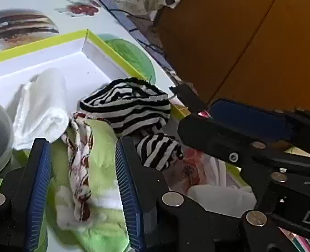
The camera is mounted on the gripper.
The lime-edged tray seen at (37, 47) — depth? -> Roughly 26.6 cm.
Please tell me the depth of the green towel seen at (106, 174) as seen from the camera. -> Its depth is about 17.4 cm.
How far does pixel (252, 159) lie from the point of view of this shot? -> Roughly 12.9 cm from the viewpoint.
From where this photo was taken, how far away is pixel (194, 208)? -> 8.3 cm, roughly.
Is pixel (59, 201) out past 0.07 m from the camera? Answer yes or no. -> Yes.
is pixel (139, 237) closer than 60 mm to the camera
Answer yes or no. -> No.
